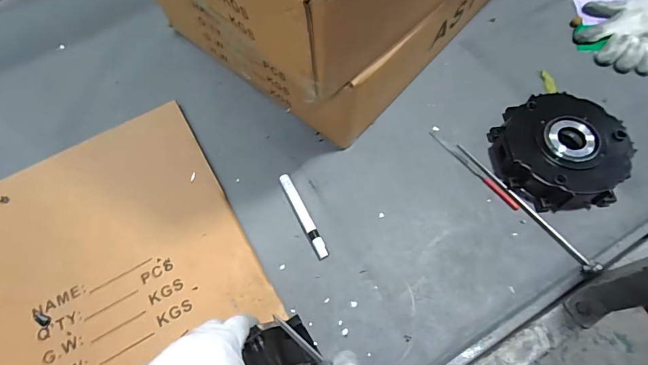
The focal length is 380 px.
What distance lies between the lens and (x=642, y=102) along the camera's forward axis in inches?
25.58

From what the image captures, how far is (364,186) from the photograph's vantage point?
1.925ft

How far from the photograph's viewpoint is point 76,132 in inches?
26.01

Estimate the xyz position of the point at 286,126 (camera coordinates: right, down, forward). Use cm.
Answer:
(-6.4, -9.4, 64.5)

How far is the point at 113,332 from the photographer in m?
0.496

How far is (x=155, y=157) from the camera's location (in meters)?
0.608

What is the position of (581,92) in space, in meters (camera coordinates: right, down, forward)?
(0.434, -0.151, 0.660)

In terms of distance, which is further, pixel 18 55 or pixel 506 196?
pixel 18 55

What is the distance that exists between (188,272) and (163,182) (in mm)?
151

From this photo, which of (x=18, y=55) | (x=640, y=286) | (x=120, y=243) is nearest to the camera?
(x=640, y=286)

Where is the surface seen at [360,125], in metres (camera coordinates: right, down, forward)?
(0.058, -0.089, 0.607)

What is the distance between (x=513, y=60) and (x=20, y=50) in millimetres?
916

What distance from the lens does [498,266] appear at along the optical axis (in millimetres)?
542

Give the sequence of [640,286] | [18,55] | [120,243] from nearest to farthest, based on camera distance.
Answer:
1. [640,286]
2. [120,243]
3. [18,55]

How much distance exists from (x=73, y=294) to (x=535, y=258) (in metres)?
0.644

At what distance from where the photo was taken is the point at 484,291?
0.524m

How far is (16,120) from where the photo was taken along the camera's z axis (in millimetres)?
659

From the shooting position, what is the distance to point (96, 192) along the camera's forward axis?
0.586m

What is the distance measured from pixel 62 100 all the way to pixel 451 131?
68.7 centimetres

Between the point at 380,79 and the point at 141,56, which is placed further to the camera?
the point at 141,56

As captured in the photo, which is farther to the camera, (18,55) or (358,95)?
(18,55)

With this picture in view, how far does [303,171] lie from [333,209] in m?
0.081

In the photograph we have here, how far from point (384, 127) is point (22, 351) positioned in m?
0.600
